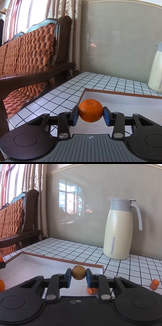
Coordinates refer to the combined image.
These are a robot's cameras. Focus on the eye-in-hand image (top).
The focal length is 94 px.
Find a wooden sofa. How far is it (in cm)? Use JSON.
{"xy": [28, 52], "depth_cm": 57.5}
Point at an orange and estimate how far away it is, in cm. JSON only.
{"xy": [91, 110], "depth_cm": 12.9}
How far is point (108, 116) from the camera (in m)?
0.106
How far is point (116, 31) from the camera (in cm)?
51.9
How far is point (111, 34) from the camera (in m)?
0.540
